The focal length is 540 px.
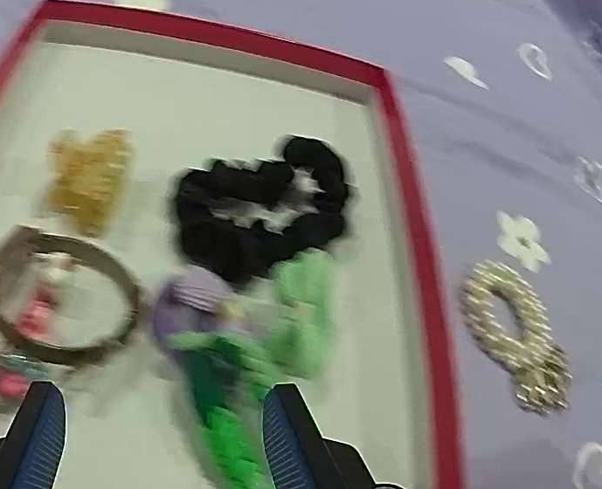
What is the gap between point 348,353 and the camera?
22.5 centimetres

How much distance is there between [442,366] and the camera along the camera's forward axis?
0.21 m

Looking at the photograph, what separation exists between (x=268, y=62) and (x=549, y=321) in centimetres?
22.4

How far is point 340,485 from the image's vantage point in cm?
8.4

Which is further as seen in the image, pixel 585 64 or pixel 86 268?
pixel 585 64

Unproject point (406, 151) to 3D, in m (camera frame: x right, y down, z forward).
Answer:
(0.057, -0.048, 0.279)

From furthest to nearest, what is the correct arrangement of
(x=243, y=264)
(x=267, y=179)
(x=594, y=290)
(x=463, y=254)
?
(x=594, y=290) > (x=463, y=254) > (x=267, y=179) > (x=243, y=264)

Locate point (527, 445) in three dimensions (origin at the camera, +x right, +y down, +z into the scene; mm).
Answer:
(115, 93, 234)

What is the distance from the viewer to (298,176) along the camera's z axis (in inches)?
10.00

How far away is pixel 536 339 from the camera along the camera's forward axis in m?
0.27

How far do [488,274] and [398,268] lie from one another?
5.8 centimetres

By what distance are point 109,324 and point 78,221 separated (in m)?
0.05

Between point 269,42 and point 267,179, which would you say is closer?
point 267,179

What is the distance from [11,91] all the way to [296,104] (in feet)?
0.53

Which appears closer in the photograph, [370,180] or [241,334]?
[241,334]

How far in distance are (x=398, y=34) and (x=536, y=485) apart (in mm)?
314

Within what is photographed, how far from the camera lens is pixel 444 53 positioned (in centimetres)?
39.9

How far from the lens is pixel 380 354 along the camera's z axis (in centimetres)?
23.0

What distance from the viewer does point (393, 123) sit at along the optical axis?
0.973 feet

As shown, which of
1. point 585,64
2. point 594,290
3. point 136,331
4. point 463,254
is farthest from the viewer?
point 585,64

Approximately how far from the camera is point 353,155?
0.991 feet

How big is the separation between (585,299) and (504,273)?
8.8 cm

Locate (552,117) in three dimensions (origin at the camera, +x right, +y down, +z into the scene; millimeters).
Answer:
(228, -110, 433)
